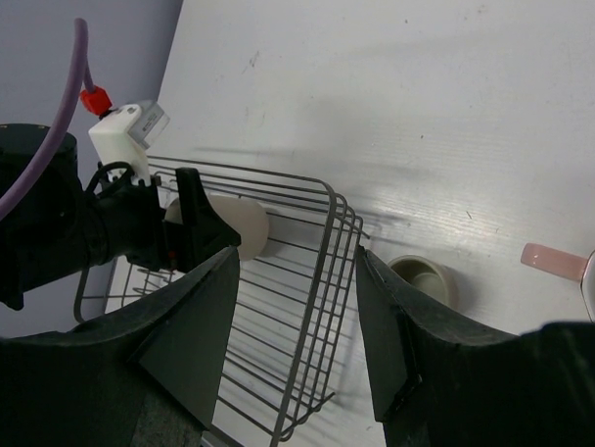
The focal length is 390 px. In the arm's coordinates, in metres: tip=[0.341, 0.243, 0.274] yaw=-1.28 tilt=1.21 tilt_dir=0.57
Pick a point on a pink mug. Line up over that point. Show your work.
Pink mug: at (593, 273)
Going straight down, the gripper lands at: (474, 285)
Gap right in the image ≈ 0.092 m
Gap up in the image ≈ -0.002 m
Image right, in the arm's axes = (cos(yaw), sin(yaw)) = (cos(-1.28), sin(-1.28)) = (0.287, -0.958)
Image up, in the arm's axes = (-sin(yaw), cos(yaw)) = (0.958, 0.287)
Move = gap right × image right + gap up × image up = 0.092 × (0.287, -0.958) + (-0.002) × (0.958, 0.287) = (0.024, -0.089) m
New position = tip + move = (0.341, 0.243) + (0.024, -0.089) = (0.365, 0.154) m
Length of the move = √(0.024² + (-0.089)²) = 0.092 m
Already lined up (within 0.02 m)? 0.092 ≥ 0.02, so no
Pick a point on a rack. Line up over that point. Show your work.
Rack: at (294, 289)
Going straight down, the gripper lands at: (474, 285)
Gap right in the image ≈ -0.208 m
Gap up in the image ≈ 0.001 m
Image right, in the arm's axes = (cos(yaw), sin(yaw)) = (cos(-1.28), sin(-1.28)) = (0.287, -0.958)
Image up, in the arm's axes = (-sin(yaw), cos(yaw)) = (0.958, 0.287)
Move = gap right × image right + gap up × image up = -0.208 × (0.287, -0.958) + 0.001 × (0.958, 0.287) = (-0.059, 0.200) m
New position = tip + move = (0.341, 0.243) + (-0.059, 0.200) = (0.282, 0.443) m
Length of the move = √((-0.059)² + 0.200²) = 0.209 m
Already lined up (within 0.02 m)? 0.209 ≥ 0.02, so no
